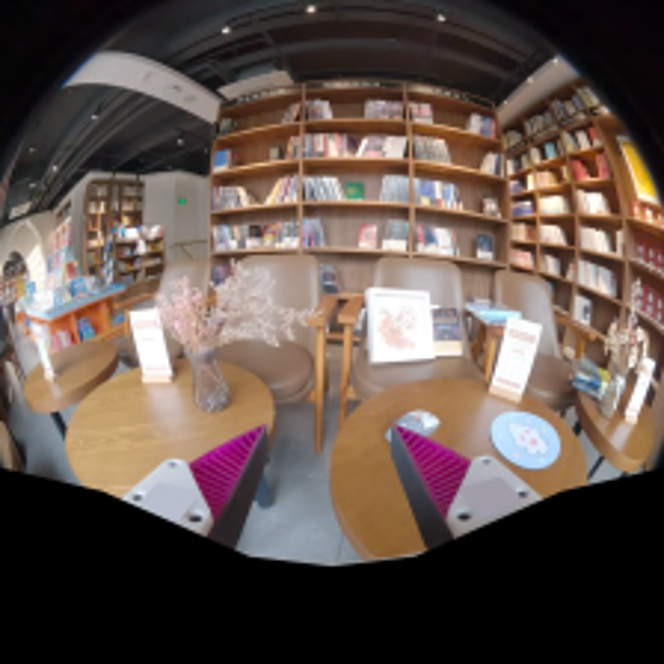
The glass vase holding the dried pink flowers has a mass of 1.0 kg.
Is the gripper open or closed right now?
The gripper is open.
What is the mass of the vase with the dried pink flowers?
1.0 kg
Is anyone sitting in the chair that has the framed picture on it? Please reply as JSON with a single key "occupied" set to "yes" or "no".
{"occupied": "no"}
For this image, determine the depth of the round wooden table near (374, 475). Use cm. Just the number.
38.0
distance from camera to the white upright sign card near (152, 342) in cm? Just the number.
57.5
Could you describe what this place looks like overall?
It looks like a bookshop or reading café, with tall wooden shelves full of books along the walls. Round wooden tables and padded chairs stand in front, with dried flowers in a vase and upright white cards on the tables. Two gripper fingers with magenta inner faces reach in from the bottom.
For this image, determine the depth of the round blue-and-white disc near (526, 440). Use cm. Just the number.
40.3
